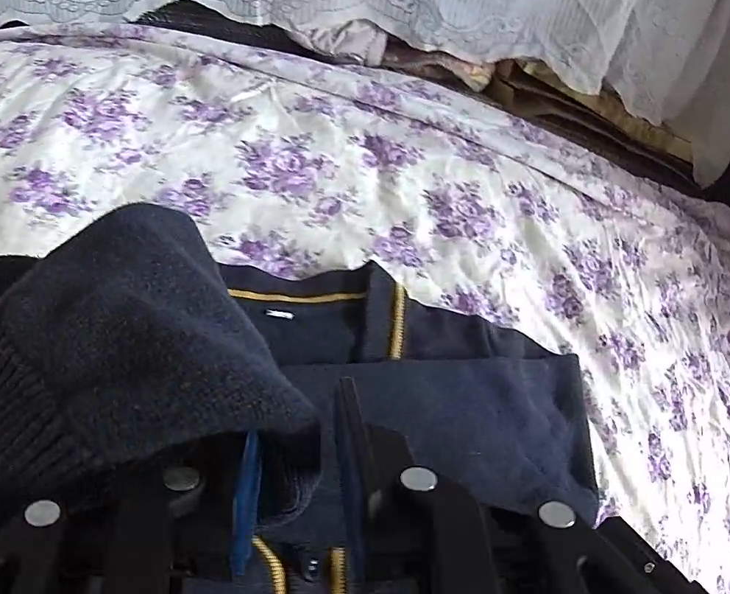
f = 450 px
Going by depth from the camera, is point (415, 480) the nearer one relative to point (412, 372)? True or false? True.
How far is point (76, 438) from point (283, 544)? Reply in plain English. A string stretched from point (76, 438) to point (283, 544) would measure 12.7 cm.
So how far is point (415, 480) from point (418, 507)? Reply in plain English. Between point (415, 480) and point (418, 507), the distance is 0.6 cm.
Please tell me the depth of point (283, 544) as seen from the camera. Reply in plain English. The distance from the camera to point (283, 544) is 17.5 cm.
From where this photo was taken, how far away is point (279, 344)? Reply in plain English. Seen from the camera, point (279, 344) lies at a depth of 25.2 cm.
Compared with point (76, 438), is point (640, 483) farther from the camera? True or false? True.
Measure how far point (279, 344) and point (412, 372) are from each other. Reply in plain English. Going straight from point (279, 344) to point (412, 372) covers 7.8 cm.
